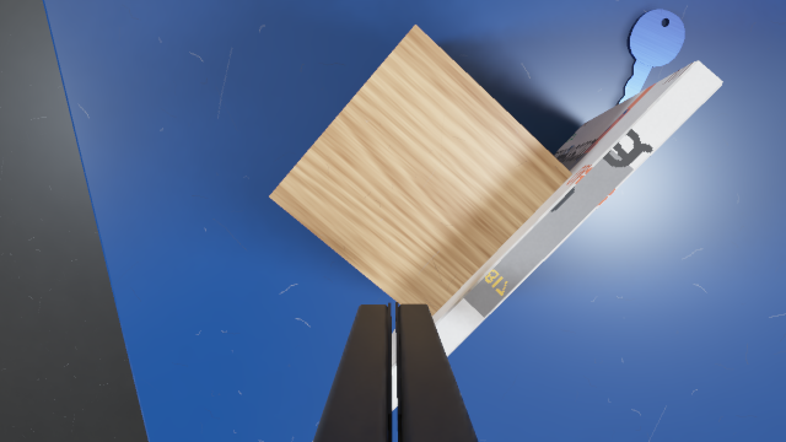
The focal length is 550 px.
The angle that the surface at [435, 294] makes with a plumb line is 90 degrees.
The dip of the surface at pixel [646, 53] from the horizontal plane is 0 degrees.
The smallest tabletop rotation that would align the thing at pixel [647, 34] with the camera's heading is 16 degrees.
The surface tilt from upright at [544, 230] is 75 degrees.
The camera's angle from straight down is 15 degrees.
